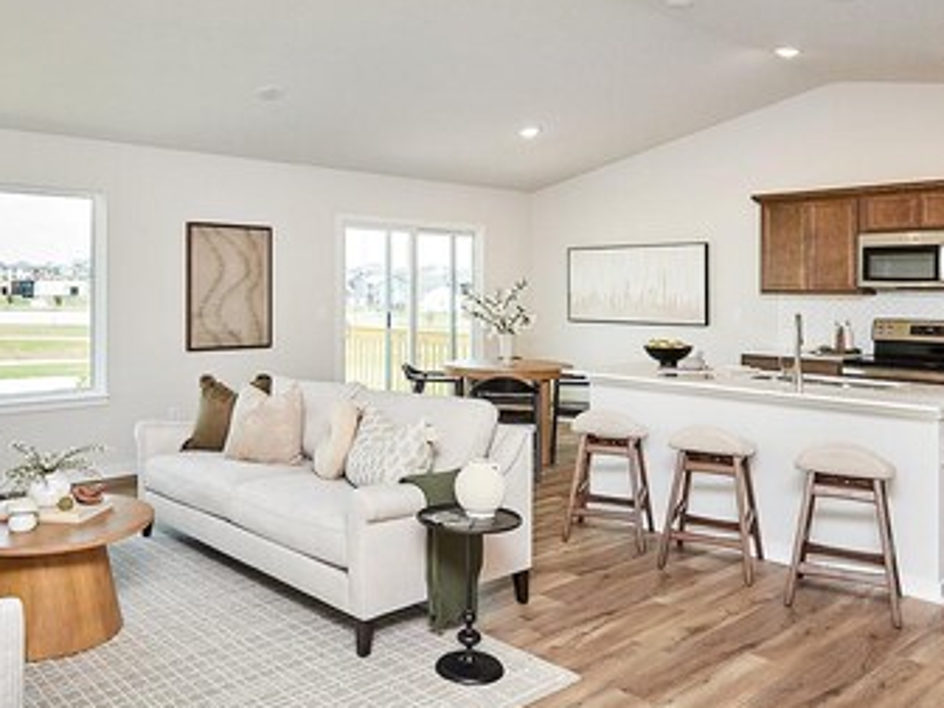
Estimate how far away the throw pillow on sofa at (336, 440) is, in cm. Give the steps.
Endpoints: (349, 400), (323, 478)
True size ≈ 39.4 cm
Apparent size = √((349 − 323)² + (478 − 400)²) = 82 px
Focal length ≈ 860 px
Distance from the camera = focal length × true size ÷ apparent size = 860 × 39.4 ÷ 82 = 413.2 cm
